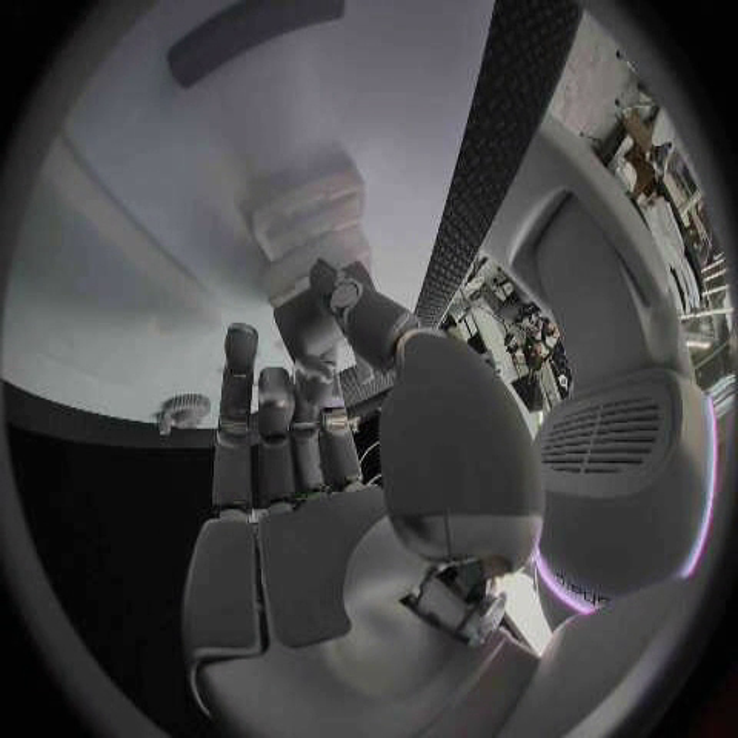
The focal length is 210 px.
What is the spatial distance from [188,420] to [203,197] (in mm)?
248

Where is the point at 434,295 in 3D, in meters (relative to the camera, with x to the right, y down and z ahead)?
(0.096, -0.078, 0.263)

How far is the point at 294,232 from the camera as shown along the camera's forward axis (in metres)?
0.100

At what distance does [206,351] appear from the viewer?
5.93 inches

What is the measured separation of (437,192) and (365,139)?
0.064 m

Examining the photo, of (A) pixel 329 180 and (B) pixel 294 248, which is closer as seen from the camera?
(A) pixel 329 180

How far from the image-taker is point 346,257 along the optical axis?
135 mm

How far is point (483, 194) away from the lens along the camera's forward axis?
0.131m

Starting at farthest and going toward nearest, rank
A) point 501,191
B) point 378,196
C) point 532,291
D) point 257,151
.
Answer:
point 532,291 > point 501,191 > point 378,196 > point 257,151

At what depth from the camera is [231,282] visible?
0.110 m

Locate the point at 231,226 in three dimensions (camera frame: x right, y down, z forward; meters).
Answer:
(-0.066, -0.057, 0.082)

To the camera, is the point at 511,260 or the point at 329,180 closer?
the point at 329,180

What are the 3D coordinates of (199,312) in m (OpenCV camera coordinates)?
(-0.113, -0.030, 0.114)

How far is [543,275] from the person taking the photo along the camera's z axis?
235mm

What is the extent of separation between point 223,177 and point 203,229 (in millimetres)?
25

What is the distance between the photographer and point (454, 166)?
9.9 centimetres

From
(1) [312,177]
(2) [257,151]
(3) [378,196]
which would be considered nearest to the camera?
(2) [257,151]

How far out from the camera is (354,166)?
85 mm

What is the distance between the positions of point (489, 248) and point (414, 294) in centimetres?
17.0

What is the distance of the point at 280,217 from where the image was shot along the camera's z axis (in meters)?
0.090

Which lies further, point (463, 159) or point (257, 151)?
point (463, 159)

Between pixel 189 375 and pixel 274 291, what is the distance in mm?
127

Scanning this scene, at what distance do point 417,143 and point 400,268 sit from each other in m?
0.094
